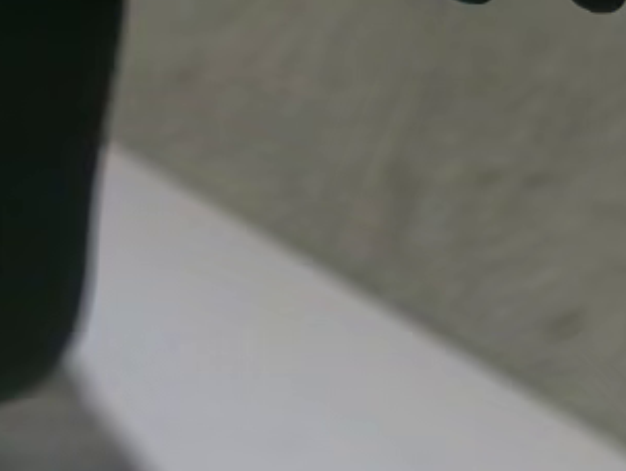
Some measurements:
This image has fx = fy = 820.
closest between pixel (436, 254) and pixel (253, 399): pixel (253, 399)
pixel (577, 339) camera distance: 25.9 inches
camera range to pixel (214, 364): 21.9 inches
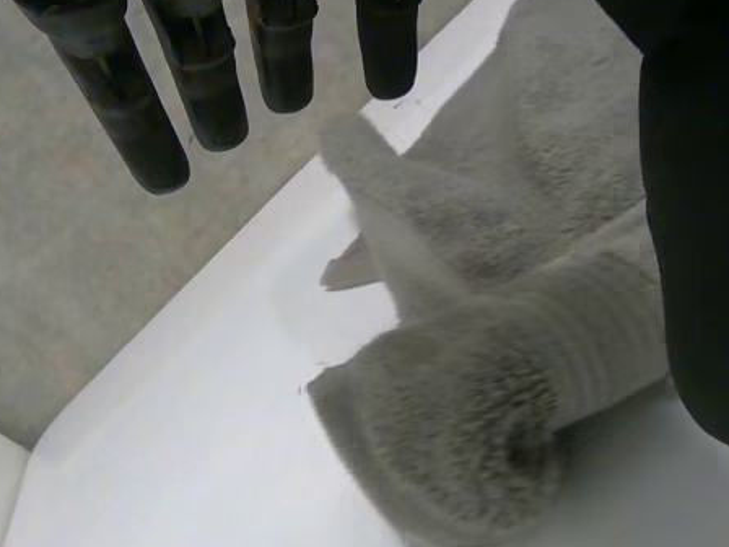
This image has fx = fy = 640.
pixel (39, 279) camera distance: 25.7 inches
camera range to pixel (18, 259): 25.4 inches
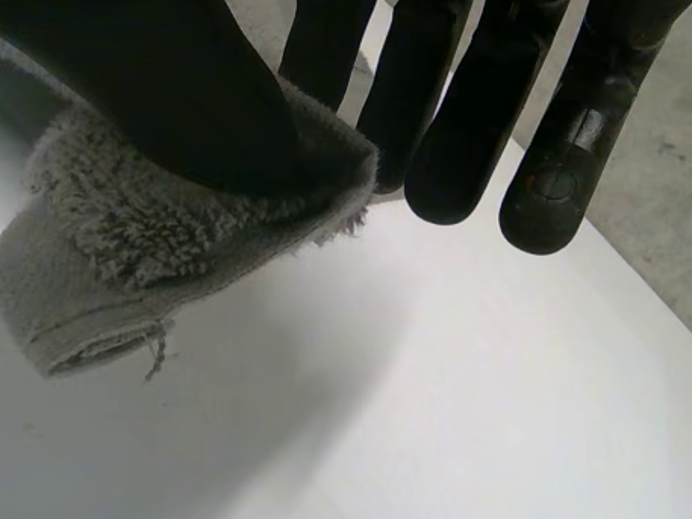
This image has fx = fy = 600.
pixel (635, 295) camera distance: 21.8 inches
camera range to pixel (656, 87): 22.7 inches
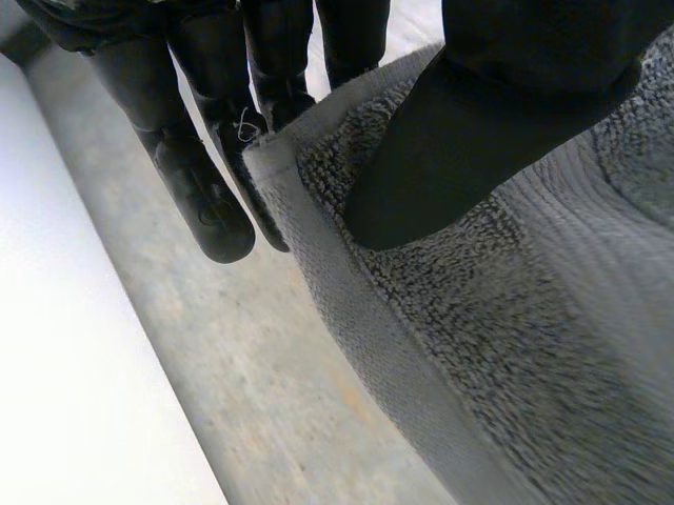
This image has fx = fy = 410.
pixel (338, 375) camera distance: 22.2 inches
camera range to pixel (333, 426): 21.6 inches
